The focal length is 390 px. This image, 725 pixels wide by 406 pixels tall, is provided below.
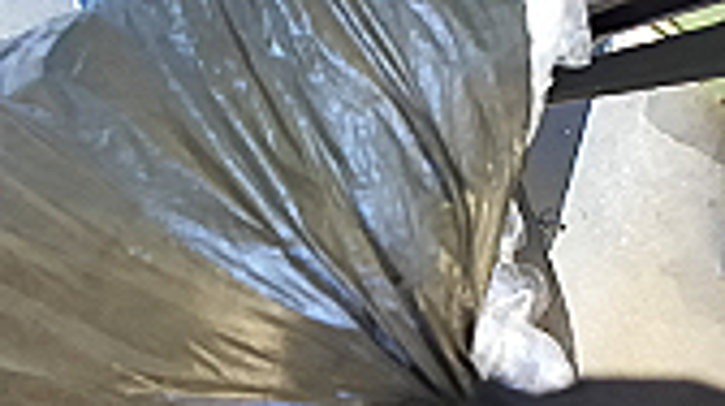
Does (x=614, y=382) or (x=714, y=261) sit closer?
(x=614, y=382)

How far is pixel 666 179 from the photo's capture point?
1.093 metres

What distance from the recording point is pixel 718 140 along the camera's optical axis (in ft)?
3.709

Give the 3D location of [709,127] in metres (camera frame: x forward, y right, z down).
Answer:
(1.113, 0.990, -0.217)

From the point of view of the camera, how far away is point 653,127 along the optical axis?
1.057 m

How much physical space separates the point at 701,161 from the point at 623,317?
512mm

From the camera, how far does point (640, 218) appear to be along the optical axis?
42.20 inches

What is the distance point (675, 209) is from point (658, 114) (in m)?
0.284

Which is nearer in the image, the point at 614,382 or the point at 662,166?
the point at 614,382

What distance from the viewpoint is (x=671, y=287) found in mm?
1133

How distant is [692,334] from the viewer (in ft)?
3.880

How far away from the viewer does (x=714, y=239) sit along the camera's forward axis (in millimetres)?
1181

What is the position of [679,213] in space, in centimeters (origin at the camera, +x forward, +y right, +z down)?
(112.1, 91.0, 3.0)

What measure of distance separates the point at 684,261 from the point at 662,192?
23.1 centimetres

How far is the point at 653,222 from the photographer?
3.575 feet

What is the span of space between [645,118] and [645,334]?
60.7cm

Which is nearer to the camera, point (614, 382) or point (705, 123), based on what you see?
point (614, 382)

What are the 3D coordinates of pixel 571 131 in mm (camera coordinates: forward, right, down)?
(564, 301, -103)

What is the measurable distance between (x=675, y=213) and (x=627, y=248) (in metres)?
0.200

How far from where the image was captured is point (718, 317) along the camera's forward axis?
1216 mm

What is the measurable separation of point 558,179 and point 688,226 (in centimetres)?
89.5
